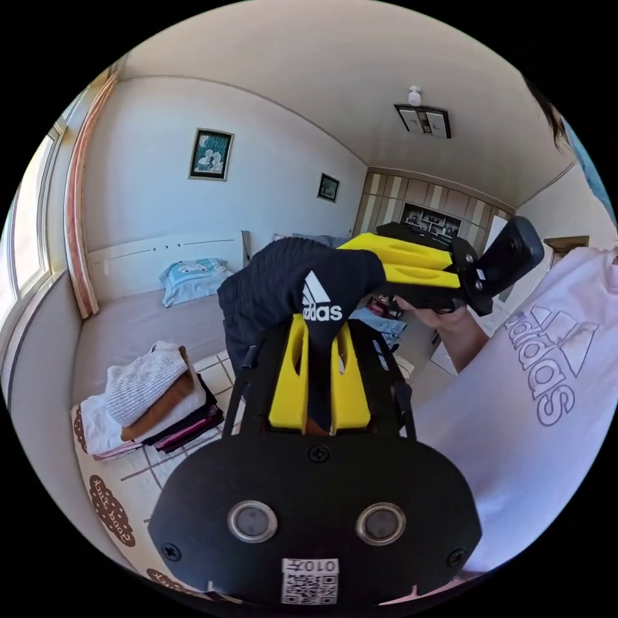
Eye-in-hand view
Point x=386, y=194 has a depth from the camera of 4.4m.
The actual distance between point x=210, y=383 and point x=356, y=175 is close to 5.7m.
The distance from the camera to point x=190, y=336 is 1.3m.
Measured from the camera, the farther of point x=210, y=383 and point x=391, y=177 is point x=391, y=177.
